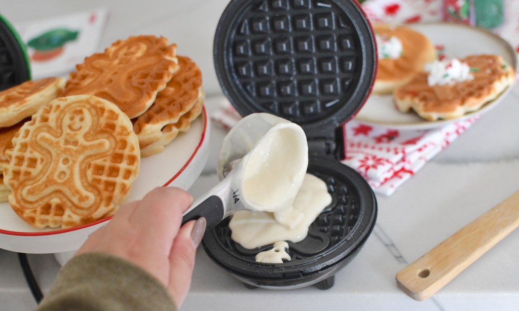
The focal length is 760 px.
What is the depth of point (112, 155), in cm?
55.2
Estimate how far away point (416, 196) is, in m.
0.631
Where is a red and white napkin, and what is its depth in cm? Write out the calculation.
Location: (376, 149)
Opposite edges: (211, 117), (435, 155)
Size in pixels = √((435 − 211)² + (155 − 117)²) = 227 px
Actual size ≈ 20.2 cm
Distance = focal length × actual size ÷ size in pixels = 760 × 20.2 ÷ 227 = 67.6 cm
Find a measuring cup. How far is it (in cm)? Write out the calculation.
Location: (255, 169)
Opposite edges: (182, 223), (299, 126)
Size in pixels = √((299 − 182)² + (223 − 126)²) = 152 px
Actual size ≈ 10.8 cm
Distance = focal length × actual size ÷ size in pixels = 760 × 10.8 ÷ 152 = 54.0 cm
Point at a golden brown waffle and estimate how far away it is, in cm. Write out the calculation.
Location: (72, 163)
Opposite edges: (18, 214), (125, 114)
Size in pixels = √((125 − 18)² + (214 − 114)²) = 146 px
Actual size ≈ 10.7 cm
Distance = focal length × actual size ÷ size in pixels = 760 × 10.7 ÷ 146 = 55.7 cm
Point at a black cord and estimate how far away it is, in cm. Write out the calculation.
Location: (30, 278)
Opposite edges: (20, 253), (40, 301)
Size in pixels = √((40 − 20)² + (301 − 253)²) = 52 px
Actual size ≈ 4.1 cm
Distance = focal length × actual size ÷ size in pixels = 760 × 4.1 ÷ 52 = 59.9 cm
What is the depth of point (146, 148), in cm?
59.5
